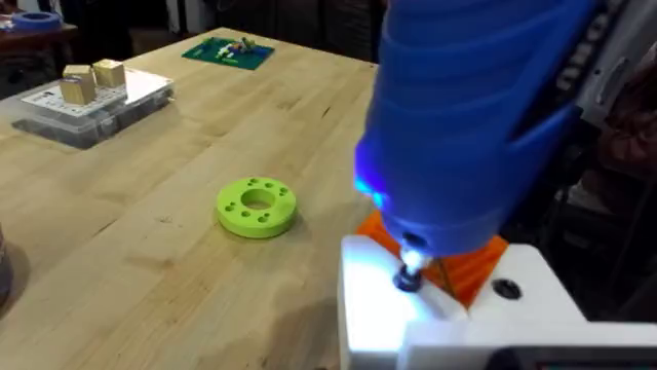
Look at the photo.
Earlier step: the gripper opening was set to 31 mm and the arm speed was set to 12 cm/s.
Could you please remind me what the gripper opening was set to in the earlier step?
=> 31 mm
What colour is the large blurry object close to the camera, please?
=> Blue
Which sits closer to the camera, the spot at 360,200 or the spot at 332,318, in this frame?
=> spot at 332,318
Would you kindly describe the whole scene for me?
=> A light wooden table holds a ring-shaped part with small holes, a clear plastic box with cubes on it, and a flat board with small pieces on top further back. On the right, a large blurry blue object is close to the camera, above white and orange parts. The background beyond the table is mostly dark.
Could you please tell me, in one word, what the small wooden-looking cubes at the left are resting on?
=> Box
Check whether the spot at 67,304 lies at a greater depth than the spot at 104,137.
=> nope
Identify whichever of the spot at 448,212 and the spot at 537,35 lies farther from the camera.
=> spot at 448,212
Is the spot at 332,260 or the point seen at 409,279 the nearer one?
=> point seen at 409,279
